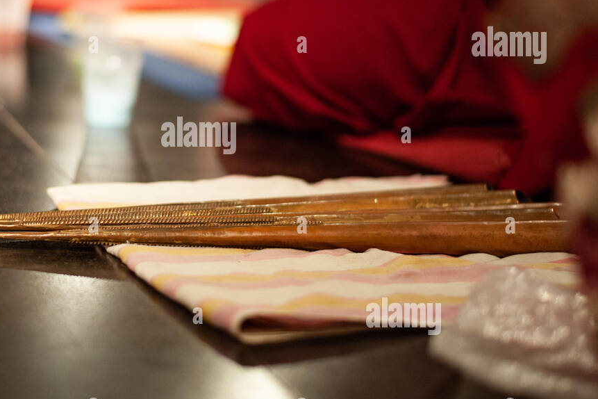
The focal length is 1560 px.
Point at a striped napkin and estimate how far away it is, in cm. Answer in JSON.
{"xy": [294, 273], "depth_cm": 114.3}
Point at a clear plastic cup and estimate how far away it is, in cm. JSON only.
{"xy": [110, 83], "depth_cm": 161.8}
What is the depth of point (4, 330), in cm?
106.2
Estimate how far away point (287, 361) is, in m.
1.039
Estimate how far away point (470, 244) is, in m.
1.217
